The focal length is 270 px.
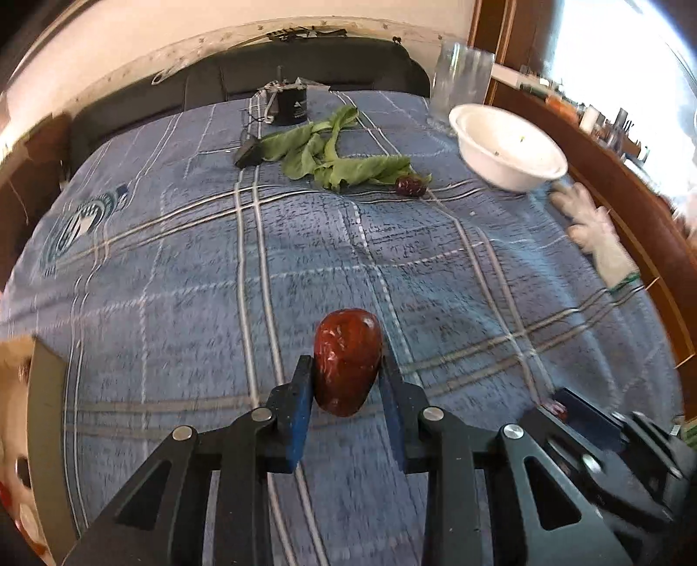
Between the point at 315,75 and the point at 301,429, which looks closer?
the point at 301,429

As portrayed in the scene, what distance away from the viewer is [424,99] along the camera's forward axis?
0.39m

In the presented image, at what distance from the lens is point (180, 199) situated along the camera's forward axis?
0.20 m

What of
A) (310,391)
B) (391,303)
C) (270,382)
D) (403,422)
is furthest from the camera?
(391,303)

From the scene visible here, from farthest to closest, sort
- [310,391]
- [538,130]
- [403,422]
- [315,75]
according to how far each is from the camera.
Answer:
[315,75], [538,130], [310,391], [403,422]

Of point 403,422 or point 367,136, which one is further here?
point 367,136

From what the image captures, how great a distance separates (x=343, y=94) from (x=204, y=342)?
460 mm

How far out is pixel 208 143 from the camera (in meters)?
0.27

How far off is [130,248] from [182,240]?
0.06 metres

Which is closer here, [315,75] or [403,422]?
[403,422]

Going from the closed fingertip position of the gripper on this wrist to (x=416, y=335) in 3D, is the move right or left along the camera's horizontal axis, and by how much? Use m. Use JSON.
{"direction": "right", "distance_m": 0.039}

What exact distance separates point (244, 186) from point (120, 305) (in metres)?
0.14

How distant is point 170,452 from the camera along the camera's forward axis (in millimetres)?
53

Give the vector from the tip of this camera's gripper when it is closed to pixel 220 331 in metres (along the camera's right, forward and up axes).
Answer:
(-0.070, 0.006, 0.014)

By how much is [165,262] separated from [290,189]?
11.0 cm

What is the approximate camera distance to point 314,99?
14.18 inches

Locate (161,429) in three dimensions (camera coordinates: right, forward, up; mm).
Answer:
(-98, 103, -72)

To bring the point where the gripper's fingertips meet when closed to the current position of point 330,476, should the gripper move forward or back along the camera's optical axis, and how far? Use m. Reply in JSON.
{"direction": "back", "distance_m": 0.029}

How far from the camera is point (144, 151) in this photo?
278 mm

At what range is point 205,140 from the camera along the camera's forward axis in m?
0.28

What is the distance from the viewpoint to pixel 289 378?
12.7 centimetres

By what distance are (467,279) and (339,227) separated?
93 mm

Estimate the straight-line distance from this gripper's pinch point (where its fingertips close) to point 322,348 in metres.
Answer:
0.03

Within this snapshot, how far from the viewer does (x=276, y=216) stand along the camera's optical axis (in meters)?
0.18

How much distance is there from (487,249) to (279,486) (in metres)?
0.19

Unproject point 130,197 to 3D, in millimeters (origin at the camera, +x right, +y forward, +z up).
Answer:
(-236, 207, 105)

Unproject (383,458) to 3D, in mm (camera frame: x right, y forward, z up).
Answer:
(17, 108, -77)
